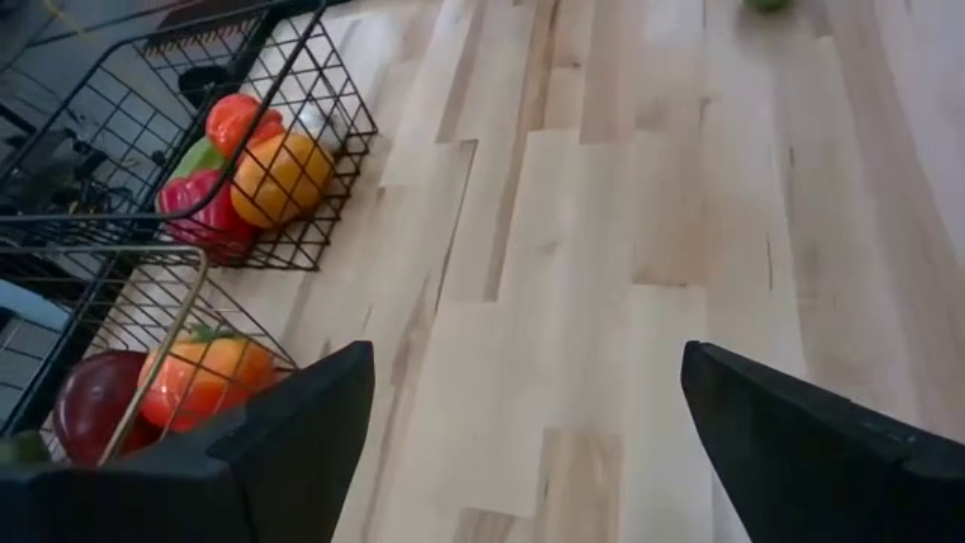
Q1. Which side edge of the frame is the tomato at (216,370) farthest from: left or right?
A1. right

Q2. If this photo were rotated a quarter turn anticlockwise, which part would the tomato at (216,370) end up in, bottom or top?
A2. bottom

